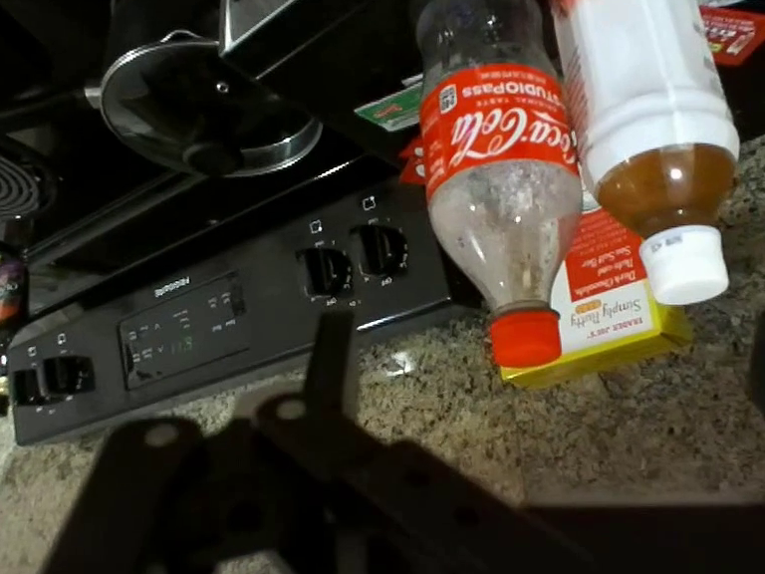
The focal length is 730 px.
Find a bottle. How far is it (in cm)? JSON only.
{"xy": [500, 151], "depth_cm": 31.6}
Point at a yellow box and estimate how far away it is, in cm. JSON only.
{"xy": [620, 329], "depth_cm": 51.7}
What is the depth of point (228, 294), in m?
0.854
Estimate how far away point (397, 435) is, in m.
0.776
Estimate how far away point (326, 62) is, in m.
0.457
